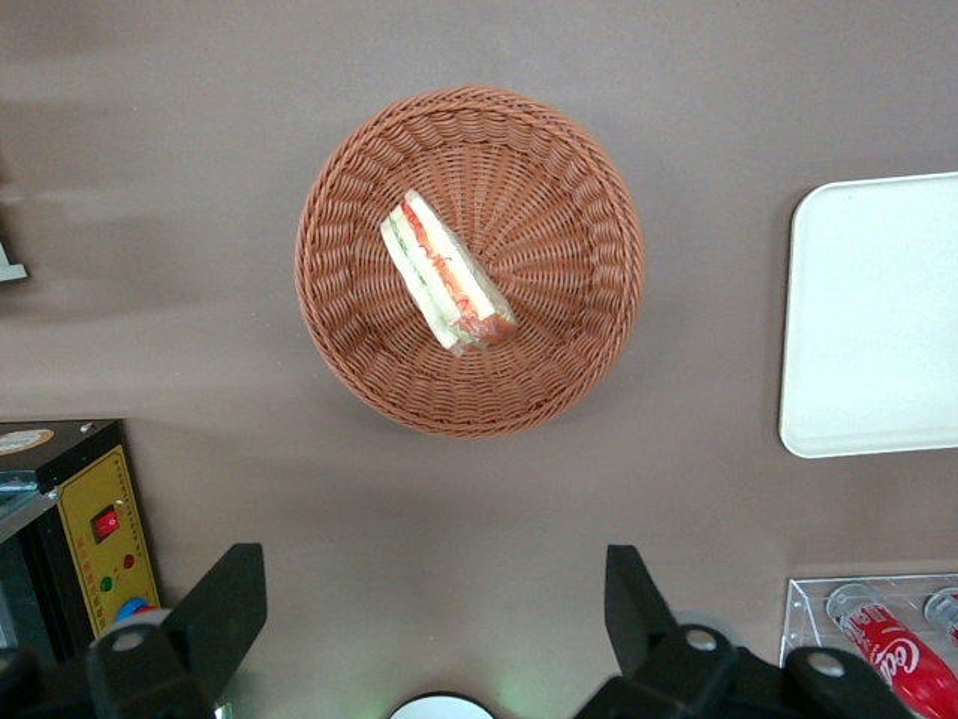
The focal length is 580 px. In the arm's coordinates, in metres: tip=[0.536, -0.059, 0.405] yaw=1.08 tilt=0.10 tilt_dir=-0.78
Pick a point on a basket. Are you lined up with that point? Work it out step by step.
Basket: at (583, 345)
Going straight down, the gripper lands at: (474, 343)
Error right in the picture ≈ 0.094 m
Error up in the picture ≈ -0.023 m
Picture right, in the arm's axes = (cos(yaw), sin(yaw)) = (cos(1.08), sin(1.08)) = (0.471, 0.882)
Picture up, in the arm's axes = (-sin(yaw), cos(yaw)) = (-0.882, 0.471)
Move = error right × picture right + error up × picture up = 0.094 × (0.471, 0.882) + (-0.023) × (-0.882, 0.471) = (0.065, 0.072) m
Goal = tip + move = (0.536, -0.059) + (0.065, 0.072) = (0.601, 0.013) m
Length of the move = √(0.065² + 0.072²) = 0.097 m
Lined up (within 0.02 m)? 0.097 ≥ 0.02, so no
